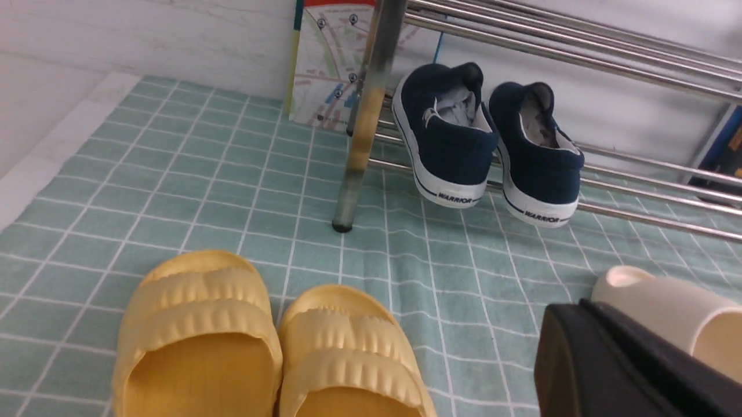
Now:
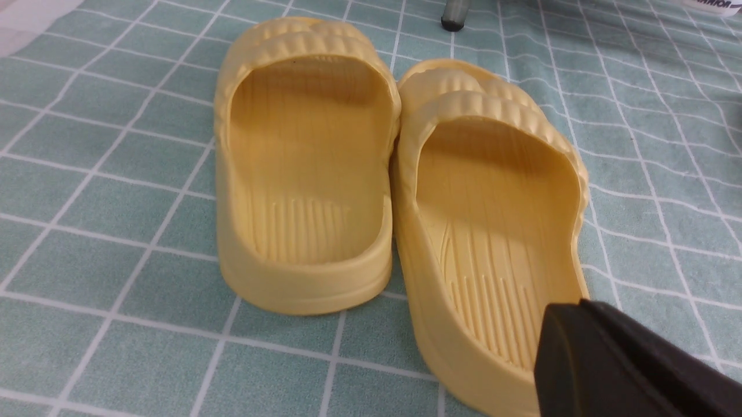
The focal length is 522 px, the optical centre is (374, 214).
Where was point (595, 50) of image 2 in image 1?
[465, 238]
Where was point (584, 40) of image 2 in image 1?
[457, 228]
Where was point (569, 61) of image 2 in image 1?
[443, 253]
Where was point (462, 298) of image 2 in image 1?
out of view
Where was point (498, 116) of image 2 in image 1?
[358, 383]
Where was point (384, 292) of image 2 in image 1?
out of view
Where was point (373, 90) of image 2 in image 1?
[260, 341]
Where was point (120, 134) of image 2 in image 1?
[24, 401]
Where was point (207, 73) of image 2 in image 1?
[112, 315]
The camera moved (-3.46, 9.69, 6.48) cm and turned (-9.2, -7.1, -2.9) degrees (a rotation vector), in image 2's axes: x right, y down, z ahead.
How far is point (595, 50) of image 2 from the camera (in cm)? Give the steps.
Same point in image 1: (465, 238)
Lens distortion: small
Without the rotation = (465, 238) rotated by (9.2, 7.1, 2.9) degrees = (535, 160)
Parallax in y = 160 - 50 = 110 px
Pixels from centre = 160 - 214 = -54 px
Depth = (focal length * move down - pixels from centre * move ahead) / parallax = (522 * 9.69 - (-54) * 6.48) / 110 = (5058.18 - (-349.92)) / 110 = 5408.1 / 110 = 49.2 cm
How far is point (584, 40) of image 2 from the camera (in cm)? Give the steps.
Same point in image 1: (457, 228)
Lens distortion: small
Without the rotation = (457, 228) rotated by (9.2, 7.1, 2.9) degrees = (527, 149)
Parallax in y = 149 - 40 = 109 px
Pixels from centre = 149 - 214 = -65 px
Depth = (focal length * move down - pixels from centre * move ahead) / parallax = (522 * 9.69 - (-65) * 6.48) / 109 = (5058.18 - (-421.2)) / 109 = 5479.38 / 109 = 50.3 cm
